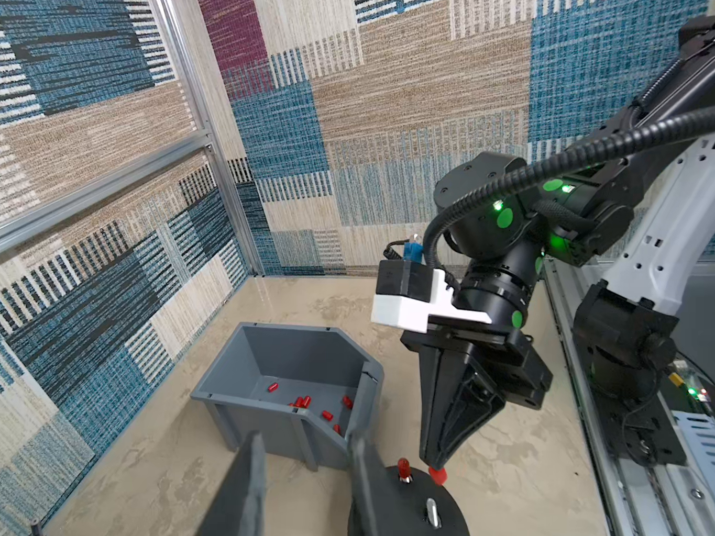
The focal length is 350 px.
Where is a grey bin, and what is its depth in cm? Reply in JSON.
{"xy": [313, 361], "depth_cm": 60.5}
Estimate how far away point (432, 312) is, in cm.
25.3
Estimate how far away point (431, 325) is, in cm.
30.3
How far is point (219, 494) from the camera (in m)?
0.07
